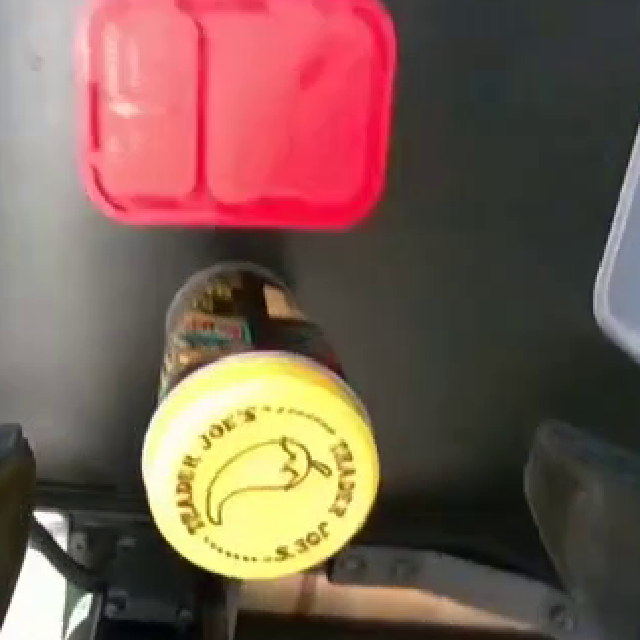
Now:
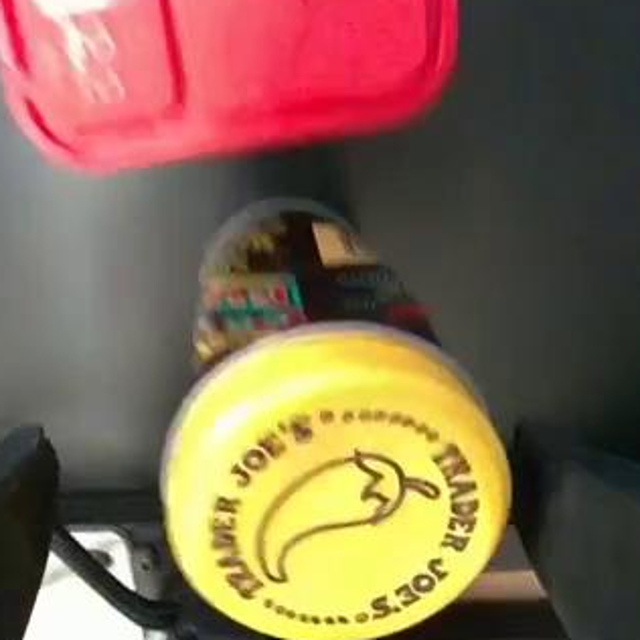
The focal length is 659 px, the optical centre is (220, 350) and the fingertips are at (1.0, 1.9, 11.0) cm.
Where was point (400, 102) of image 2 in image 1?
[343, 213]
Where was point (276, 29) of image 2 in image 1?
[270, 154]
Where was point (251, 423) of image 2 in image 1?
[217, 407]
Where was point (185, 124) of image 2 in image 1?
[198, 204]
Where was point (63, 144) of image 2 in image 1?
[112, 201]
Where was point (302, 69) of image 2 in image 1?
[283, 182]
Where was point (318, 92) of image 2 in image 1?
[292, 198]
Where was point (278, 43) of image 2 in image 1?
[270, 163]
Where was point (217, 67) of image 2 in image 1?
[227, 172]
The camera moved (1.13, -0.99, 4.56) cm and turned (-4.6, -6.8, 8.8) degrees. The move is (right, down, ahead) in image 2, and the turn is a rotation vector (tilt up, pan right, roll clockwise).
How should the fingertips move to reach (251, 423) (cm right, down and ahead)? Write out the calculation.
Same point in image 1: (217, 407)
Lens distortion: small
Corrected for the turn = (217, 407) rotated by (4.6, 6.8, -8.8) degrees = (300, 348)
Shift in y = 348 - 423 = -75 px
Pixels from centre = 348 - 350 = -2 px
Depth = (focal length * move down - pixels from centre * move ahead) / shift = (659 * (-0.99) - (-2) * 4.56) / (-75) = (-652.41 - (-9.12)) / (-75) = -643.29 / (-75) = 8.6 cm
Right of the camera = (x - centre x) * depth / focal length = (251 - 220) * 8.6 / 659 = 0.4 cm
Down from the camera = (y - centre y) * depth / focal length = (423 - 350) * 8.6 / 659 = 1.0 cm
Offset = (right, down, depth) - fingertips = (0.4, 1.0, 8.6) - (1.0, 1.9, 11.0) = (-0.6, -0.9, -2.4) cm
Between the fingers? maybe
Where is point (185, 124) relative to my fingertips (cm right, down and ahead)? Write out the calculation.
Same point in image 1: (198, 204)
Lens distortion: small
Corrected for the turn = (198, 204) rotated by (4.6, 6.8, -8.8) degrees = (250, 147)
Shift in x = 250 - 185 = 65 px
Pixels from centre = 250 - 220 = 30 px
Depth = (focal length * move right - pixels from centre * move ahead) / shift = (659 * 1.13 - 30 * 4.56) / 65 = (744.67 - 136.8) / 65 = 607.87 / 65 = 9.4 cm
Right of the camera = (x - centre x) * depth / focal length = (185 - 220) * 9.4 / 659 = -0.5 cm
Down from the camera = (y - centre y) * depth / focal length = (124 - 350) * 9.4 / 659 = -3.2 cm
Offset = (right, down, depth) - fingertips = (-0.5, -3.2, 9.4) - (1.0, 1.9, 11.0) = (-1.5, -5.1, -1.6) cm
Between the fingers? no
